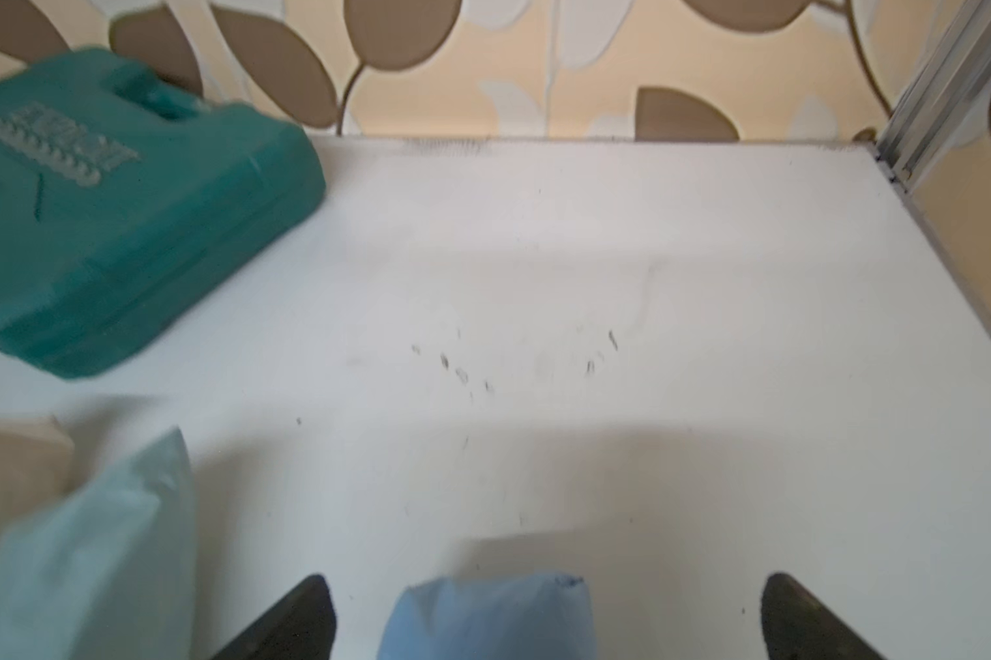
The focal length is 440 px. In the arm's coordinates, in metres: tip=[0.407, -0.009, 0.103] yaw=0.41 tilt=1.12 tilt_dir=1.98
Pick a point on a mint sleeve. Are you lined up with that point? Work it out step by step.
Mint sleeve: at (71, 599)
Spot straight below the gripper: (543, 652)
Offset right in the picture ≈ -0.137 m
Offset up in the picture ≈ 0.005 m
Picture right, in the arm's axes = (cos(yaw), sin(yaw)) = (cos(0.41), sin(0.41)) = (0.917, 0.399)
Picture up, in the arm's axes = (-sin(yaw), cos(yaw)) = (-0.399, 0.917)
Move = offset right * picture right + offset up * picture up = -0.137 * (0.917, 0.399) + 0.005 * (-0.399, 0.917) = (-0.128, -0.050) m
Target = tip + move = (0.407, -0.009) + (-0.128, -0.050) = (0.279, -0.059) m
Distance to move = sqrt((-0.128)^2 + (-0.050)^2) = 0.137 m
Lined up (within 0.02 m)? 0.137 >= 0.02, so no
